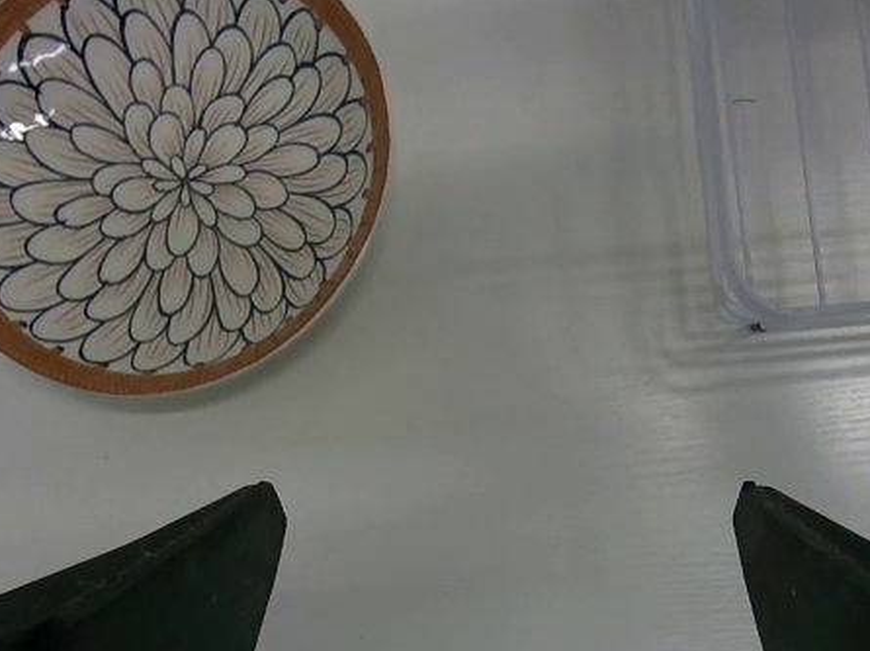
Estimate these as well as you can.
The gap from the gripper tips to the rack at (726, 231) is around 0.23 m.
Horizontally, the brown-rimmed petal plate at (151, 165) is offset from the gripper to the left.
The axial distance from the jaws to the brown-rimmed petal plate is 0.23 m.
